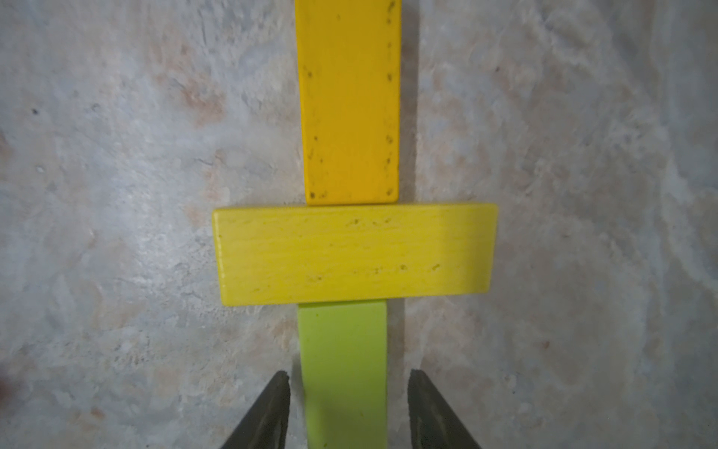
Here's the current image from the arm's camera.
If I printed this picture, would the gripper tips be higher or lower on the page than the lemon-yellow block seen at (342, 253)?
Lower
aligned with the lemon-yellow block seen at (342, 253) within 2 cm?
No
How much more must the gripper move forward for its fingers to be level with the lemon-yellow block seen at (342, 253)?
Approx. 1.0 cm
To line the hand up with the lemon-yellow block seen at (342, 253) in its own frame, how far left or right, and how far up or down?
Left by 0.3 cm and up by 4.6 cm
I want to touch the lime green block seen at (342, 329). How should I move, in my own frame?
Left by 0.2 cm, up by 2.6 cm and back by 0.2 cm
